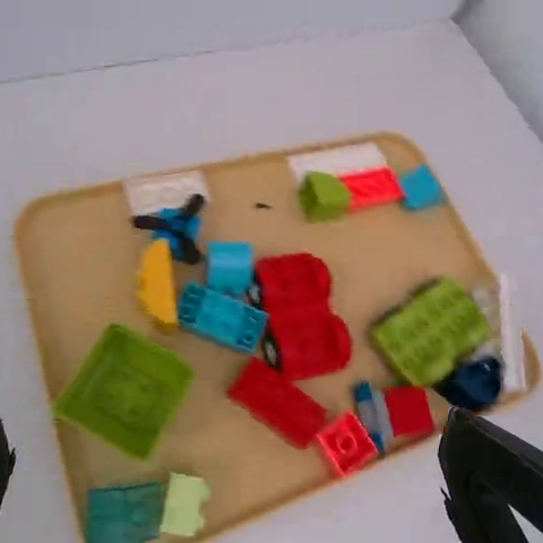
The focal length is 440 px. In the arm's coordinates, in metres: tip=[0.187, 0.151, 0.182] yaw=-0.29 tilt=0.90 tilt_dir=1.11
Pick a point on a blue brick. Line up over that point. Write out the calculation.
Blue brick: pixel (123, 514)
Spot straight below the gripper: (156, 462)
Error right in the picture ~ -0.018 m
Error up in the picture ~ -0.029 m
Picture right, in the arm's axes = (cos(yaw), sin(yaw)) = (cos(-0.29), sin(-0.29)) = (0.958, -0.286)
Picture up, in the arm's axes = (-sin(yaw), cos(yaw)) = (0.286, 0.958)
Move = error right * picture right + error up * picture up = -0.018 * (0.958, -0.286) + (-0.029) * (0.286, 0.958) = (-0.026, -0.023) m
Target = tip + move = (0.187, 0.151) + (-0.026, -0.023) = (0.161, 0.128) m
Length of the move = sqrt((-0.026)**2 + (-0.023)**2) = 0.035 m
Lined up to begin with (within 0.02 m)? 0.035 >= 0.02, so no
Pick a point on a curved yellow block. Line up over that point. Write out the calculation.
Curved yellow block: pixel (156, 283)
Spot straight below the gripper: (156, 462)
Error right in the picture ~ -0.007 m
Error up in the picture ~ 0.114 m
Picture right, in the arm's axes = (cos(yaw), sin(yaw)) = (cos(-0.29), sin(-0.29)) = (0.958, -0.286)
Picture up, in the arm's axes = (-sin(yaw), cos(yaw)) = (0.286, 0.958)
Move = error right * picture right + error up * picture up = -0.007 * (0.958, -0.286) + 0.114 * (0.286, 0.958) = (0.026, 0.111) m
Target = tip + move = (0.187, 0.151) + (0.026, 0.111) = (0.213, 0.262) m
Length of the move = sqrt(0.026**2 + 0.111**2) = 0.114 m
Lined up to begin with (within 0.02 m)? 0.114 >= 0.02, so no
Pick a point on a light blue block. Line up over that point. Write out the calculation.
Light blue block: pixel (422, 191)
Spot straight below the gripper: (156, 462)
Error right in the picture ~ 0.226 m
Error up in the picture ~ 0.224 m
Picture right, in the arm's axes = (cos(yaw), sin(yaw)) = (cos(-0.29), sin(-0.29)) = (0.958, -0.286)
Picture up, in the arm's axes = (-sin(yaw), cos(yaw)) = (0.286, 0.958)
Move = error right * picture right + error up * picture up = 0.226 * (0.958, -0.286) + 0.224 * (0.286, 0.958) = (0.281, 0.150) m
Target = tip + move = (0.187, 0.151) + (0.281, 0.150) = (0.468, 0.301) m
Length of the move = sqrt(0.281**2 + 0.150**2) = 0.319 m
Lined up to begin with (within 0.02 m)? 0.319 >= 0.02, so no
